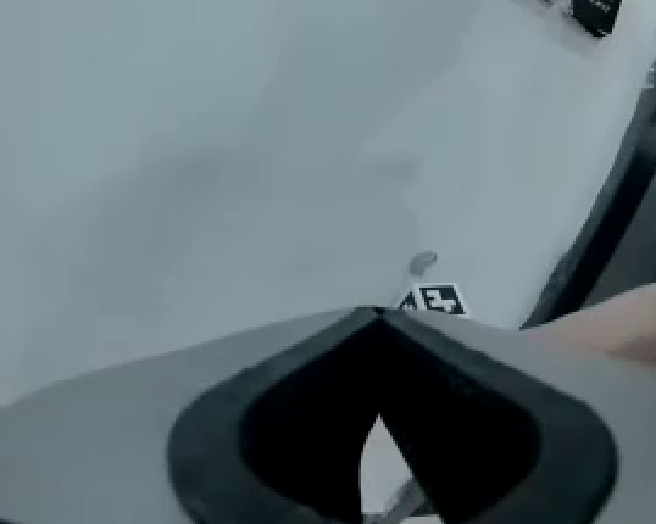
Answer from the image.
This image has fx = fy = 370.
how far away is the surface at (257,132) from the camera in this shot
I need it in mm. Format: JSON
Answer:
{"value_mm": 411}
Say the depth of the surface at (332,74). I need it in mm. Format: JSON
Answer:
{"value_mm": 379}
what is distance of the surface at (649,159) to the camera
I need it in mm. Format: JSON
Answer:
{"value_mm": 443}
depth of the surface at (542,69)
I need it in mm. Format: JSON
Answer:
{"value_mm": 390}
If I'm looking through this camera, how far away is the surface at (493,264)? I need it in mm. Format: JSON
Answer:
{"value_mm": 556}
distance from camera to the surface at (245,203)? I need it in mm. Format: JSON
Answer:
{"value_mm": 460}
